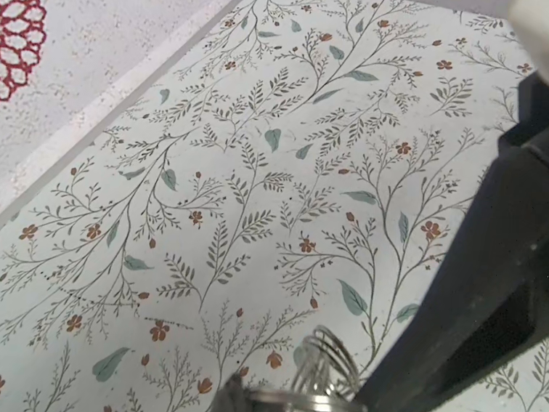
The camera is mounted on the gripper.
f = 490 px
What is the true 3D distance from the spot at pixel (178,397) to the spot at pixel (303,179) in meters?
0.213 metres

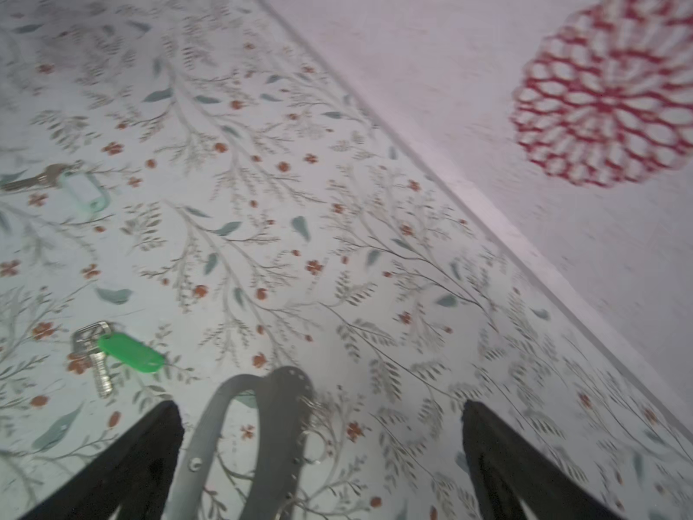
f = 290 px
What is the true 3D distance from the spot at pixel (357,410) to the spot at pixel (618,45) in meters?
0.397 metres

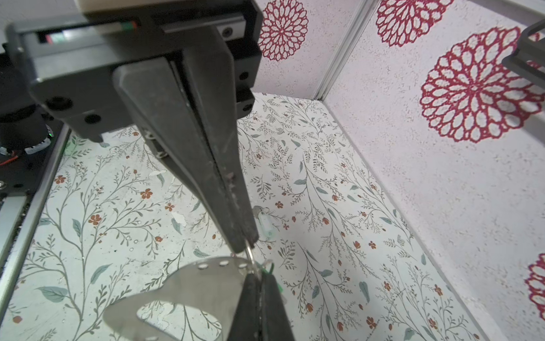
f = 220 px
What is the true 3D distance from the spot at pixel (101,94) to the spot at pixel (461,196) in meters?
0.640 metres

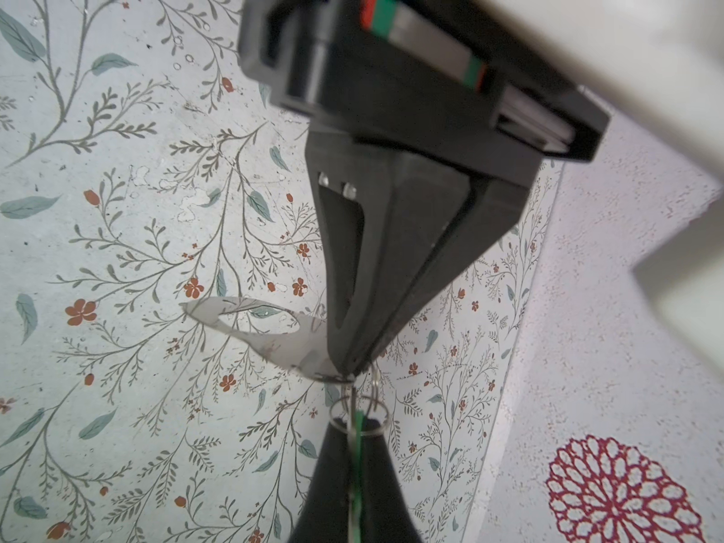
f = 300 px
What is the true 3D distance from the spot at pixel (85,358) to the spot at pixel (524,244) in meters?
0.587 metres

